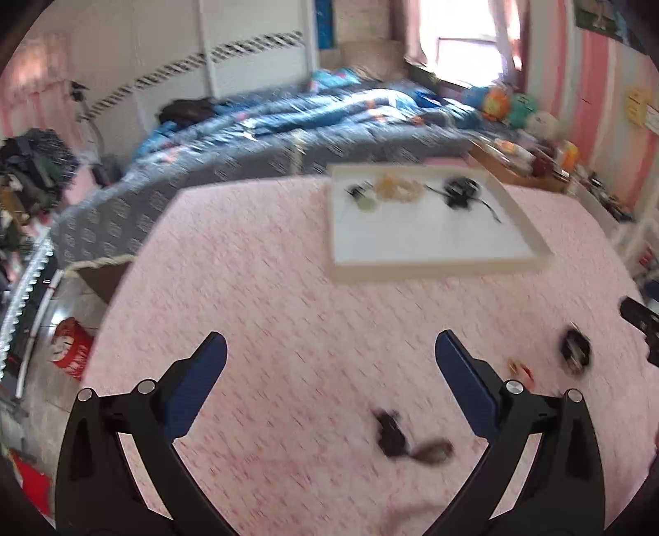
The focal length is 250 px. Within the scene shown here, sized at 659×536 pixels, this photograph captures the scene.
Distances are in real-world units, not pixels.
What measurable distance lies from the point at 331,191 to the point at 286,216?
0.278 ft

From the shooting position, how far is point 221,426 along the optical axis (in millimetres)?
188

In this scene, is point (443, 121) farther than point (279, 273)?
Yes

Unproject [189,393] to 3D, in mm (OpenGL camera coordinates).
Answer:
(-48, -45, -70)

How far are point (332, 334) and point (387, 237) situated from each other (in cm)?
16.2

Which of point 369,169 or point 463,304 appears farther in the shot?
point 369,169

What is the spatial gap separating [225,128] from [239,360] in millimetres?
1482

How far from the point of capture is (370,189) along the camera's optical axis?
426 millimetres

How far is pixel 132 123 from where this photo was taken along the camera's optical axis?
1914mm

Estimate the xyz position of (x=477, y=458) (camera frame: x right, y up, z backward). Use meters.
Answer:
(0.136, -0.179, -0.151)

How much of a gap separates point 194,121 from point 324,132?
152.6 centimetres

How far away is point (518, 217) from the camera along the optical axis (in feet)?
1.141

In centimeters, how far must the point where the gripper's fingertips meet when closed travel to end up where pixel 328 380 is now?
11.8

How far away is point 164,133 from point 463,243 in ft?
7.242

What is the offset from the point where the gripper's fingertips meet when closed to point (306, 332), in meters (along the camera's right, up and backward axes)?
(-0.024, -0.037, -0.127)

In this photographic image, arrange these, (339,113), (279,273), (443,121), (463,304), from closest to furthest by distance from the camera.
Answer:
1. (463,304)
2. (279,273)
3. (443,121)
4. (339,113)

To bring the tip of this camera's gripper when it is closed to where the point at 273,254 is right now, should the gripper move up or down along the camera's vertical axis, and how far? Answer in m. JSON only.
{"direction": "up", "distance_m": 0.047}

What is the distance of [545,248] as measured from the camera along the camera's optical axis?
28.4 centimetres

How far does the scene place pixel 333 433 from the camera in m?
0.186

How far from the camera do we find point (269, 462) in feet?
0.548

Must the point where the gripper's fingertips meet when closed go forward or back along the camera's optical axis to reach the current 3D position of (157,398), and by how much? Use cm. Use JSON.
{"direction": "back", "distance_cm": 7.3}

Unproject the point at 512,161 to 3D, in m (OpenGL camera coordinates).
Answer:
(0.509, 0.281, -0.531)

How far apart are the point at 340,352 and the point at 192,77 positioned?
2875mm

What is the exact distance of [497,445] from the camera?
0.133 ft

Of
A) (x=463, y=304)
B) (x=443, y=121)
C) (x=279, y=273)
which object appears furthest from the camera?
(x=443, y=121)

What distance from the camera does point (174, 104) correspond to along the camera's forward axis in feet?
5.254

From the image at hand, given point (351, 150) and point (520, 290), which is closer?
point (520, 290)
